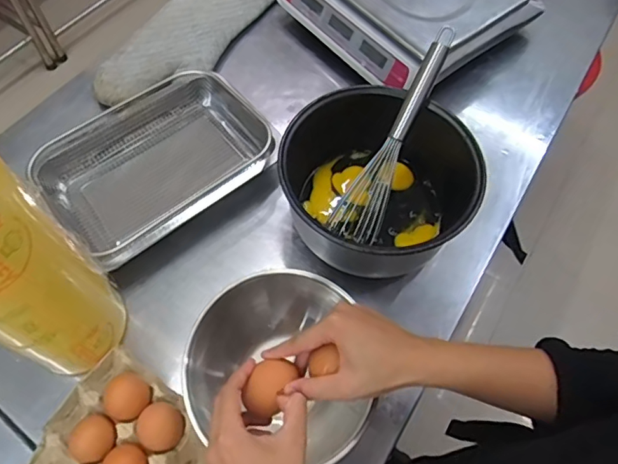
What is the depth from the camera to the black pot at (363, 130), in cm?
63.3
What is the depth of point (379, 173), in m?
0.622
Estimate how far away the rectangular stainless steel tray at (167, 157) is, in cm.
70.8
